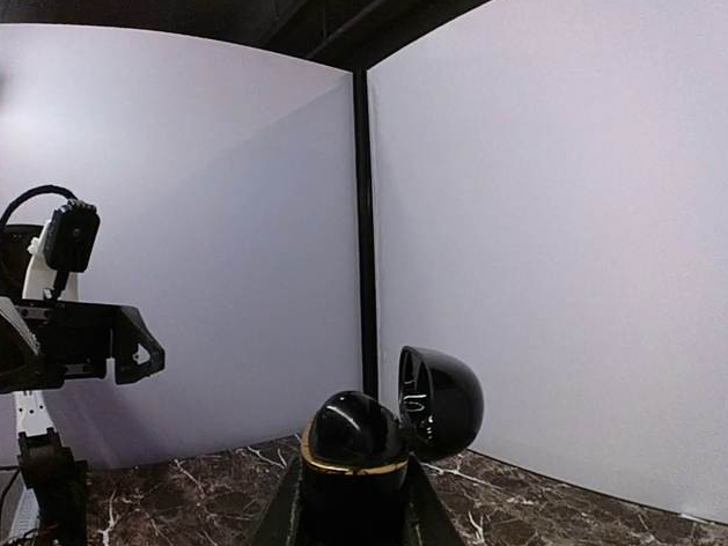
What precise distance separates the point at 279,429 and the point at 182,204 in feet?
1.863

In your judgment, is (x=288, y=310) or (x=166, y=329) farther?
(x=288, y=310)

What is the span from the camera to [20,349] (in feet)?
0.558

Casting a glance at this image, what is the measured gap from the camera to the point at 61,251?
9.28 inches

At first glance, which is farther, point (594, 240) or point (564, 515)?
point (594, 240)

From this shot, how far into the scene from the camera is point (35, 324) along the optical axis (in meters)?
0.225

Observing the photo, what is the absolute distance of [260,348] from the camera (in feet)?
2.860

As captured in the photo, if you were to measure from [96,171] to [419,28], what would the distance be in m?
3.197

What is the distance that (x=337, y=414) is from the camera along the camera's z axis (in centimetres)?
7.7

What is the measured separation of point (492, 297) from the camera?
0.738 metres

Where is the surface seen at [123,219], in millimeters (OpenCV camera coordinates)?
(-477, -107, 682)

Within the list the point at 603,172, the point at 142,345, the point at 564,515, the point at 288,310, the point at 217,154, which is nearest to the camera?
the point at 142,345

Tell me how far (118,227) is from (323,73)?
0.651m

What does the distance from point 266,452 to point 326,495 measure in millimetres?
789

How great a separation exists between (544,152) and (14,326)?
2.428ft

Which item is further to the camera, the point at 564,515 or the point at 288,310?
the point at 288,310

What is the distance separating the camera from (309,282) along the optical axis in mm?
952

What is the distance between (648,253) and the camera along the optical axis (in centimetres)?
49.2

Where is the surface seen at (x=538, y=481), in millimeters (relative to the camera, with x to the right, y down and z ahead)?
(307, 364, 582)

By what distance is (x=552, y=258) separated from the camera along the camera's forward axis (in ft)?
2.071

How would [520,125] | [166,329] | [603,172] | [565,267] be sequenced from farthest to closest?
1. [166,329]
2. [520,125]
3. [565,267]
4. [603,172]

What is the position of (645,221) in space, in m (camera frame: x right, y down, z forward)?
(0.427, -0.077, 0.495)

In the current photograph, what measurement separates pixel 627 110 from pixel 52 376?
78.3 cm
